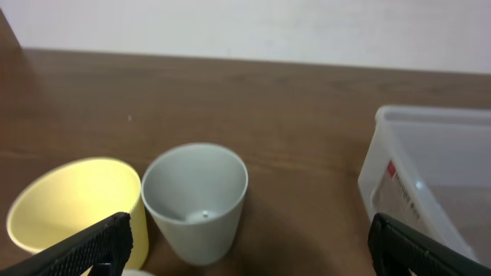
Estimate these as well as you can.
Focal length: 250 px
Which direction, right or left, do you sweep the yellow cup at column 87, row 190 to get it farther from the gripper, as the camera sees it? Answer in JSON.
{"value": "left"}
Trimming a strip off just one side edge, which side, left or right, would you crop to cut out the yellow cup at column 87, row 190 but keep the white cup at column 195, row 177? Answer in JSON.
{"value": "left"}
